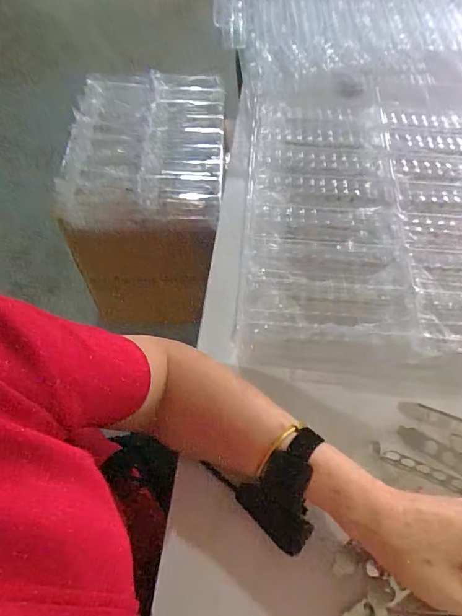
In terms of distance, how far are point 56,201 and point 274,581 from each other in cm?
85.1

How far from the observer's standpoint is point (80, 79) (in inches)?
40.12

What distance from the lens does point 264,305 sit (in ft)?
1.47

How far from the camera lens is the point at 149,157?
0.92 metres

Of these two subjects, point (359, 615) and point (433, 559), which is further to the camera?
point (359, 615)

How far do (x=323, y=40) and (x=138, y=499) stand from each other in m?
0.74

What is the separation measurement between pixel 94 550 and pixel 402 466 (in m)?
0.31

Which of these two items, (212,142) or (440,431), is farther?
(212,142)

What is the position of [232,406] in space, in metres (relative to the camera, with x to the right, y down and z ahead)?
(0.001, 0.089, 0.387)

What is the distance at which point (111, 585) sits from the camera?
0.28 m

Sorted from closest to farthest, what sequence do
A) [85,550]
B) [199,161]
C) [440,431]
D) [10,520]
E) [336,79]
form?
1. [10,520]
2. [85,550]
3. [440,431]
4. [336,79]
5. [199,161]

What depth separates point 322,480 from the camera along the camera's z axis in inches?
13.45

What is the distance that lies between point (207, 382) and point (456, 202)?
38.7cm

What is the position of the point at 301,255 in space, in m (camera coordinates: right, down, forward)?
(0.079, -0.059, 0.481)

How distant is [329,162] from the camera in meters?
0.57

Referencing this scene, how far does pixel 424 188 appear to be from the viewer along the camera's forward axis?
0.53m

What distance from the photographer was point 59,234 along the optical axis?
1.01 meters

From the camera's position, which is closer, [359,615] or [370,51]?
[359,615]

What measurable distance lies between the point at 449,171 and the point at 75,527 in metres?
0.58

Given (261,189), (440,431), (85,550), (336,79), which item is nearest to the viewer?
(85,550)

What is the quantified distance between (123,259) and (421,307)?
2.511 feet

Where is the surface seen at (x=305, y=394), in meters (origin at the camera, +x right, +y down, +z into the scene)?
(0.084, 0.098, 0.489)

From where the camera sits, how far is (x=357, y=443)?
18.26 inches
